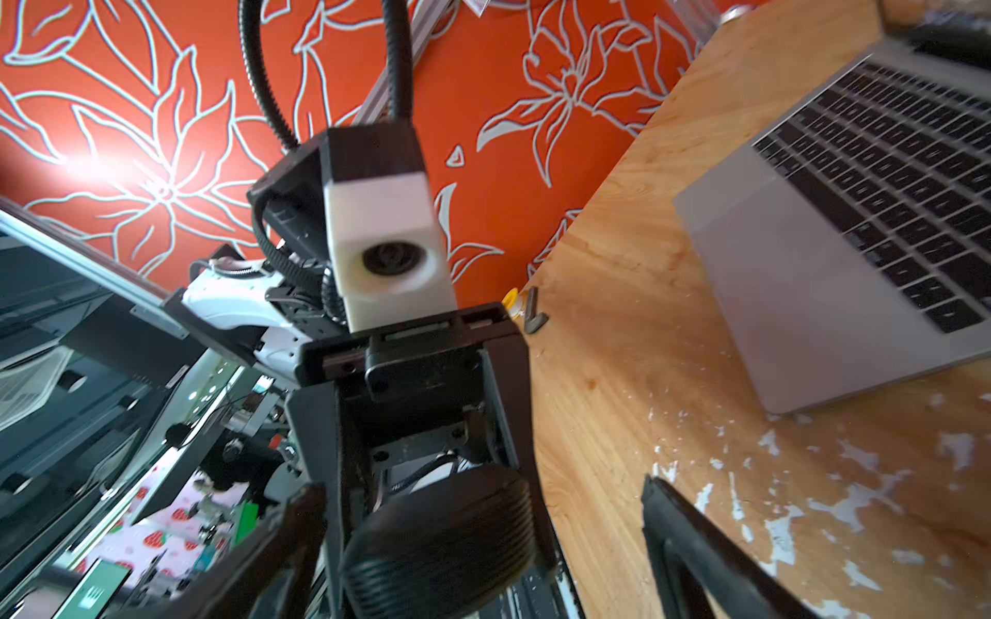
1. how far forward along the approach axis is the slim silver-grey laptop relative to the finger tips
Give it in centimeters.
about 20.8 cm
2. The slim silver-grey laptop is the target. How far do I shift sideways and vertically to align? Give it in centimeters.
right 27.4 cm, up 1.9 cm
